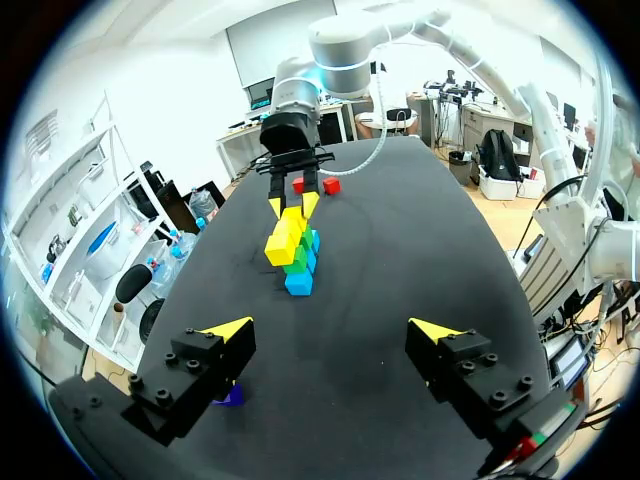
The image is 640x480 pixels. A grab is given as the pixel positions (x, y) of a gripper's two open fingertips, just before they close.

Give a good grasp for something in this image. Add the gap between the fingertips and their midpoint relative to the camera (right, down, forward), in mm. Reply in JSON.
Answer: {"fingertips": [[319, 193], [346, 187]], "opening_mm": 68, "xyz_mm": [8, -132, 502]}

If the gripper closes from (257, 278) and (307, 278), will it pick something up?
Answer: No

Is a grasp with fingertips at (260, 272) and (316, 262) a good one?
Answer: No

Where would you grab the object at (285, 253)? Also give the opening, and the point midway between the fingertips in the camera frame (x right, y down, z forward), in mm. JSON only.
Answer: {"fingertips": [[272, 230], [323, 222]], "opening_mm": 85, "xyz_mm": [-50, -28, 324]}

